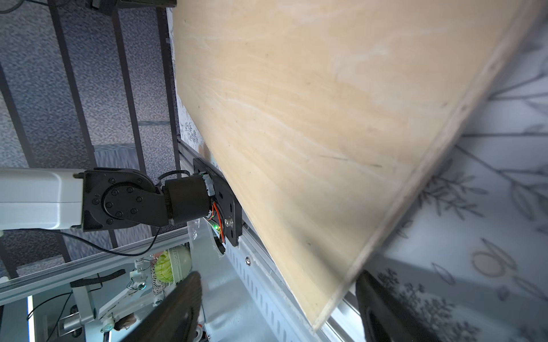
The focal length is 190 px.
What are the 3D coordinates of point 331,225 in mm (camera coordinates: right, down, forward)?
(29, 26, 101)

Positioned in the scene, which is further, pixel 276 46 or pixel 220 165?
pixel 220 165

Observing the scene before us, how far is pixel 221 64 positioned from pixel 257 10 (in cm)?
7.3

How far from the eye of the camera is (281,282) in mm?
171

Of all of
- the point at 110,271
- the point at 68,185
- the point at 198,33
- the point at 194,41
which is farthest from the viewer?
the point at 110,271

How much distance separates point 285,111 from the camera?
11.1 cm

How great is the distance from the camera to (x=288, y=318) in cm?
17.1

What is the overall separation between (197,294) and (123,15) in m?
0.578

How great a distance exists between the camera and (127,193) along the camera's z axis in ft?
0.728

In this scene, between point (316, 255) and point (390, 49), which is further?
point (316, 255)

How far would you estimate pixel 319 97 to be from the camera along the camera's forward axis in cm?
9.0

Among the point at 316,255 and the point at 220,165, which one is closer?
the point at 316,255

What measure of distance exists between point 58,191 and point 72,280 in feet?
1.485

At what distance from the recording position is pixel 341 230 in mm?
98

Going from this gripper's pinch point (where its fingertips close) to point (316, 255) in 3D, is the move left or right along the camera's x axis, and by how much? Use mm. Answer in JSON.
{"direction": "right", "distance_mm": 23}

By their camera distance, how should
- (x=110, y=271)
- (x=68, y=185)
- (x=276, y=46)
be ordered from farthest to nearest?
(x=110, y=271) > (x=68, y=185) > (x=276, y=46)

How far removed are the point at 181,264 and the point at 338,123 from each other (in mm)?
674

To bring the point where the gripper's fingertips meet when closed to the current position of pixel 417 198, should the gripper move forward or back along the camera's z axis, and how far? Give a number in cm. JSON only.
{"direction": "back", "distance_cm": 1.9}

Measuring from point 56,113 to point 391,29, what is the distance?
1.962 feet

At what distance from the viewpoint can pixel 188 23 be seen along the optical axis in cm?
27.2

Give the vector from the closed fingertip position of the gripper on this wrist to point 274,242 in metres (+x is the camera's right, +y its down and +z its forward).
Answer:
(-0.002, 0.001, 0.055)

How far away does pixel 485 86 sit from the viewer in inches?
2.11

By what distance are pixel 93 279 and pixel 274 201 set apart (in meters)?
0.742

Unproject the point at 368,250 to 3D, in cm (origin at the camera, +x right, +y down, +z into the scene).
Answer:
(4.2, 3.4, 8.9)

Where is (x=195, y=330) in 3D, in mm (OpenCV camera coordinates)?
(-38, 68, 89)

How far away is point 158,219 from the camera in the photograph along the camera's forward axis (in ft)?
0.783

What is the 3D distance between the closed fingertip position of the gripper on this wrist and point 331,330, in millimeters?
70
